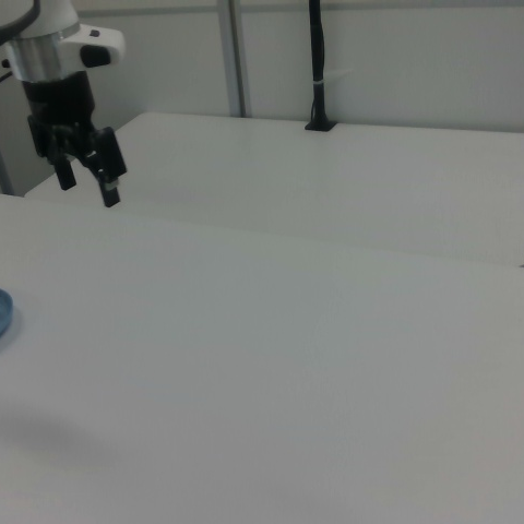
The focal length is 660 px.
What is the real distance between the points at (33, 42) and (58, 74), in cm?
4.2
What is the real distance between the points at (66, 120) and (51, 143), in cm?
6.9
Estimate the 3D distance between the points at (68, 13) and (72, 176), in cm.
23.1
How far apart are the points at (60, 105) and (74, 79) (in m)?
0.035
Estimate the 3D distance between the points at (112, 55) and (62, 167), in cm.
19.5
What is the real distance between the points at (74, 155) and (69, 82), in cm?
9.7
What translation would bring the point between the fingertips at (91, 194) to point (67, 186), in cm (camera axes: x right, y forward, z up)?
-3.6, 2.1, 1.4
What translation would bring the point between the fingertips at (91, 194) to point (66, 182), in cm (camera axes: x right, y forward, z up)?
-3.7, 1.8, 1.8
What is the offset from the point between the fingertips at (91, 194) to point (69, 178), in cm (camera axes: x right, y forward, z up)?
-3.3, 2.0, 2.4
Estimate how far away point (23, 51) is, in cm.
71.4
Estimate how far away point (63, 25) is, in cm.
71.5
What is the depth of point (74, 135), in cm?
79.1
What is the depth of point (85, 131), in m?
0.784
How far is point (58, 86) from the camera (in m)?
0.746
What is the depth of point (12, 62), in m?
0.734
